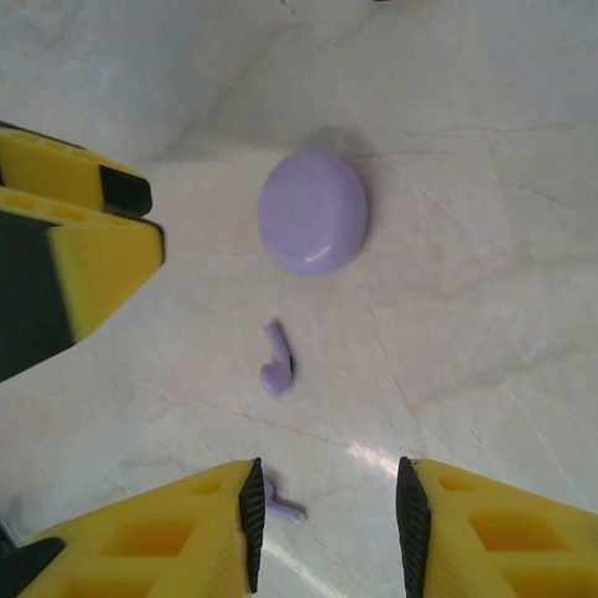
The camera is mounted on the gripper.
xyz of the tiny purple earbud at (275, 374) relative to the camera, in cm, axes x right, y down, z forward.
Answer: (-2.0, 3.3, 21.7)
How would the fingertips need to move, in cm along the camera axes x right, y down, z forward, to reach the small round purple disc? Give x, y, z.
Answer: (-0.5, -7.0, 8.9)
